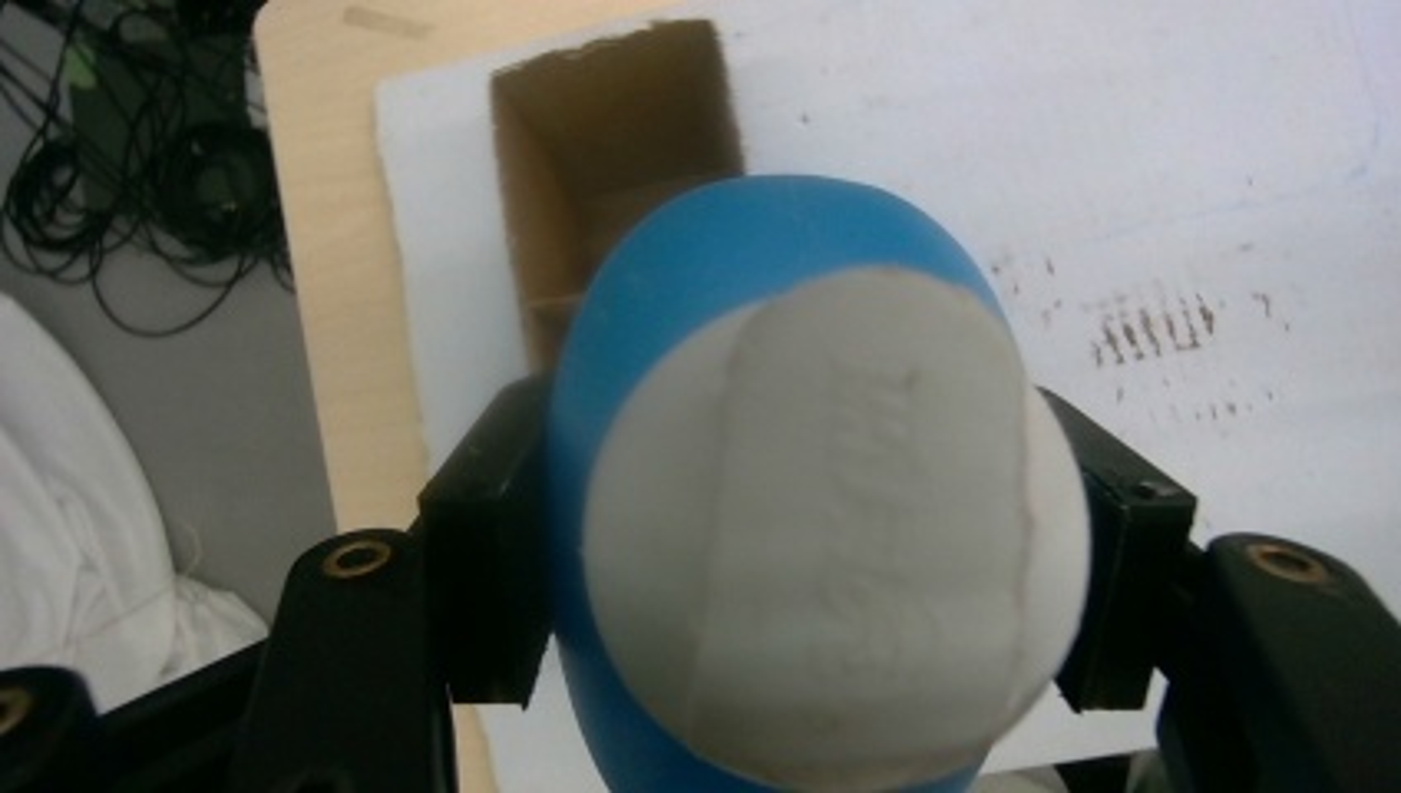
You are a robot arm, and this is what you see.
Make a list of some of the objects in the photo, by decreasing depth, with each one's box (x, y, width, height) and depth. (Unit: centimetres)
- white cloth: [0, 294, 264, 416], 120.3 cm
- black cable: [0, 0, 294, 337], 119.1 cm
- brown cardboard box: [492, 20, 251, 347], 37.3 cm

